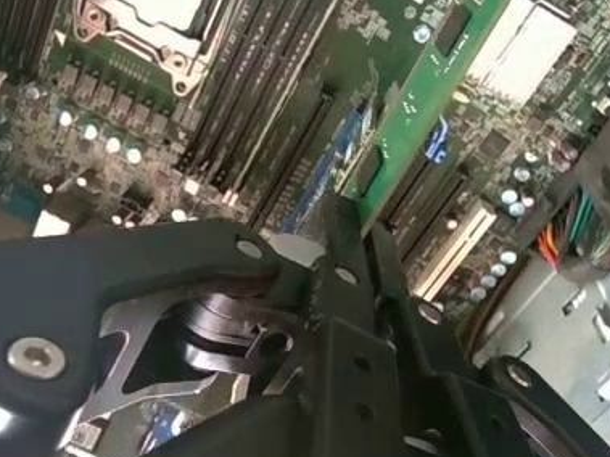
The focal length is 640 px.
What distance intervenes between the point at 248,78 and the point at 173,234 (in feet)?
0.756

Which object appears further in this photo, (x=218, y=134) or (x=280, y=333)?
(x=218, y=134)

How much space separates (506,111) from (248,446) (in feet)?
0.912

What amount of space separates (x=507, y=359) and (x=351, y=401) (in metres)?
0.054

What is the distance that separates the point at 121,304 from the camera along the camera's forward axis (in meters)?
0.091

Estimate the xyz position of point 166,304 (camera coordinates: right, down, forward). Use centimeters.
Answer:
(-2.2, 1.2, 10.2)

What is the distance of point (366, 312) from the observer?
0.383 feet

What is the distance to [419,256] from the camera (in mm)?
360

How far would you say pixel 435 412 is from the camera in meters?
0.102

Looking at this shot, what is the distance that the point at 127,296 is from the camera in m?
0.092

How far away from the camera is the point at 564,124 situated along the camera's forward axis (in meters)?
0.320

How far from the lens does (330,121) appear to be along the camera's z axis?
33.4 cm

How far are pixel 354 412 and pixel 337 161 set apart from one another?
23.3 cm

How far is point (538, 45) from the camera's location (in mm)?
295

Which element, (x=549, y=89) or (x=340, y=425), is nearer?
(x=340, y=425)

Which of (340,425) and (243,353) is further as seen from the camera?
(243,353)

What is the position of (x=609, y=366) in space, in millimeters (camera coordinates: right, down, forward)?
(121, 55, 248)

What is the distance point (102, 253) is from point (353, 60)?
0.245 metres

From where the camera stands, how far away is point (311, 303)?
4.51 inches

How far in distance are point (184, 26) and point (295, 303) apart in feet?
0.756

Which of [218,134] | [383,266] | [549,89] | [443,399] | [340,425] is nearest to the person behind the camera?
[340,425]

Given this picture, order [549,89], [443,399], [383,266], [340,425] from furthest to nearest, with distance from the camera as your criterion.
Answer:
[549,89] → [383,266] → [443,399] → [340,425]

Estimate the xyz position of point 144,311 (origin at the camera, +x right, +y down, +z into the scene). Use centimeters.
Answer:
(-2.5, 1.3, 9.8)
